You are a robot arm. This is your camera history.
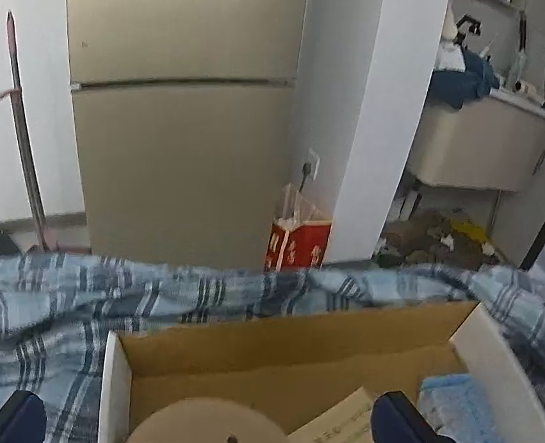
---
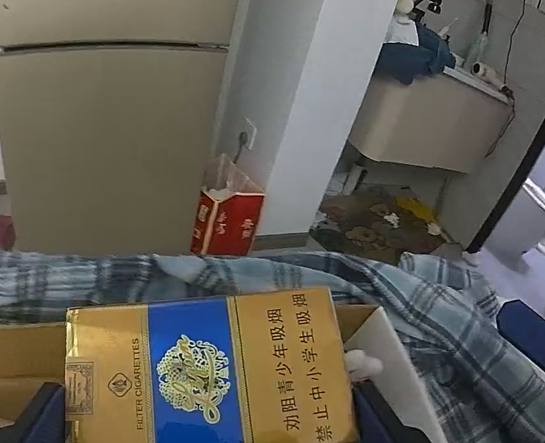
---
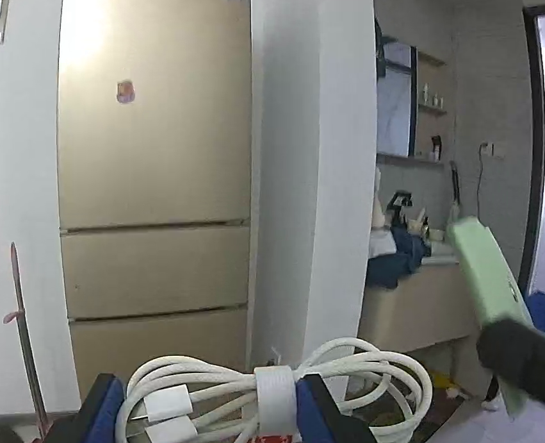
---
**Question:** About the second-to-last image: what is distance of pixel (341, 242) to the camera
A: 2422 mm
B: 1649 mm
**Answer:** B

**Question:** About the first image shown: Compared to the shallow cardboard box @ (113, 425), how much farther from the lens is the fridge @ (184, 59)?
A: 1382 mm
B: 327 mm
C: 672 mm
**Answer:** C

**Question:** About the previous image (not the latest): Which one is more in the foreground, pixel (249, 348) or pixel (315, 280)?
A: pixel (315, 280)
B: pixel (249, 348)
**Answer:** B

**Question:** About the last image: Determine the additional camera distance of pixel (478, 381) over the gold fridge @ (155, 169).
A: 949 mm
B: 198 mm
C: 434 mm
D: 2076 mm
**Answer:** A

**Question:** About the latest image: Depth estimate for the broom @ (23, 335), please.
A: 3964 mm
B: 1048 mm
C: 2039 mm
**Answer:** B

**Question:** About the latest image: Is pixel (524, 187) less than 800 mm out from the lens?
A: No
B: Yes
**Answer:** A

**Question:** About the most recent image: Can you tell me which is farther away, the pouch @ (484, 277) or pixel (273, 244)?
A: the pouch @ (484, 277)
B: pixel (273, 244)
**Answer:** B

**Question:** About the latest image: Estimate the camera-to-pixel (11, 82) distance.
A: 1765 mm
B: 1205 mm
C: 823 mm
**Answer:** B

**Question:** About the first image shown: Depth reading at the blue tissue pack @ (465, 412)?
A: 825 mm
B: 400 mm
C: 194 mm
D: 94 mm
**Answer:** C

